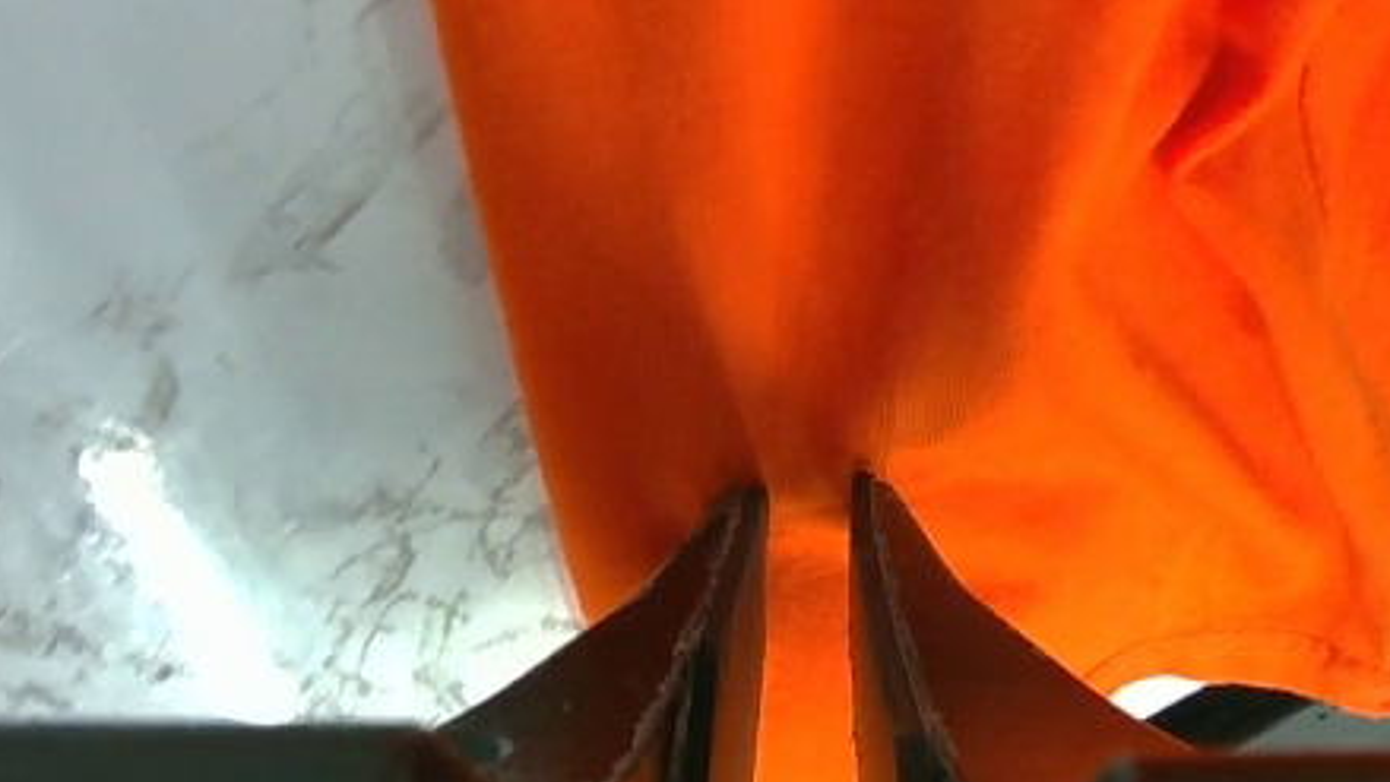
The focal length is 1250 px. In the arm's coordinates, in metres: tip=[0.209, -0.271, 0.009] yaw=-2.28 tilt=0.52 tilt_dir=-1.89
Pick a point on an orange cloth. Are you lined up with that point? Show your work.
Orange cloth: at (799, 637)
Going straight down, the gripper lands at: (795, 511)
Offset right in the image ~ -0.002 m
Offset up in the image ~ -0.018 m
Image right, in the arm's axes = (cos(yaw), sin(yaw)) = (cos(-2.28), sin(-2.28)) = (-0.651, -0.759)
Image up, in the arm's axes = (-sin(yaw), cos(yaw)) = (0.759, -0.651)
Move = offset right * image right + offset up * image up = -0.002 * (-0.651, -0.759) + (-0.018) * (0.759, -0.651) = (-0.012, 0.013) m
Goal = tip + move = (0.209, -0.271) + (-0.012, 0.013) = (0.197, -0.258) m
Distance to move = sqrt((-0.012)**2 + 0.013**2) = 0.018 m
Lined up (within 0.02 m)? 0.018 < 0.02, so yes
